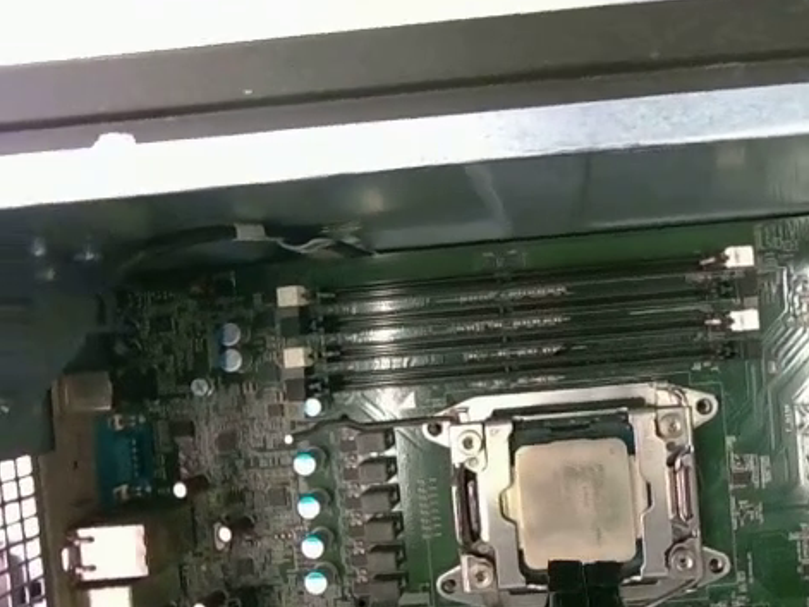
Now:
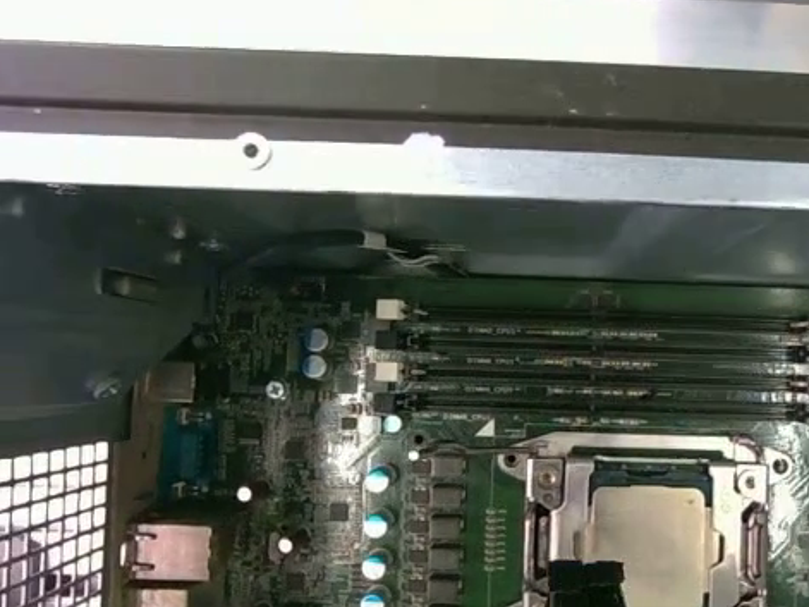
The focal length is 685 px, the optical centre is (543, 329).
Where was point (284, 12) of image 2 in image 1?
[168, 11]
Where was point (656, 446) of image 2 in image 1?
[576, 399]
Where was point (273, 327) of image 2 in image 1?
[192, 326]
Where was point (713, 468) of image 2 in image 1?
[633, 416]
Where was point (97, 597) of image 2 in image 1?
[41, 602]
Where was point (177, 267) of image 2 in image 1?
[53, 283]
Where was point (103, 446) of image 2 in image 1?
[26, 460]
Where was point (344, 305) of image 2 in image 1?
[256, 296]
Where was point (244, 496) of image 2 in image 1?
[180, 491]
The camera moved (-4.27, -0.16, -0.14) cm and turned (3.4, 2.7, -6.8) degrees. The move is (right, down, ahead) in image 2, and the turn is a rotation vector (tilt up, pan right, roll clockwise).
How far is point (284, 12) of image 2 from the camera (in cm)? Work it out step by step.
Match in image 1: (168, 11)
Lens distortion: small
Corrected for the turn = (168, 11) rotated by (-3.4, -2.7, 6.8) degrees = (174, 8)
Shift in x = 174 - 284 = -110 px
Pixels from centre = 174 - 543 = -369 px
Depth = (focal length * move right - pixels from centre * move ahead) / shift = (685 * (-4.27) - (-369) * (-0.14)) / (-110) = (-2924.95 - 51.66) / (-110) = -2976.61 / (-110) = 27.1 cm
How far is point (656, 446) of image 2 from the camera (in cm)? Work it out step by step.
Match in image 1: (576, 399)
Lens distortion: small
Corrected for the turn = (576, 399) rotated by (-3.4, -2.7, 6.8) degrees = (533, 442)
Shift in x = 533 - 656 = -123 px
Pixels from centre = 533 - 543 = -10 px
Depth = (focal length * move right - pixels from centre * move ahead) / shift = (685 * (-4.27) - (-10) * (-0.14)) / (-123) = (-2924.95 - 1.4) / (-123) = -2926.35 / (-123) = 23.8 cm
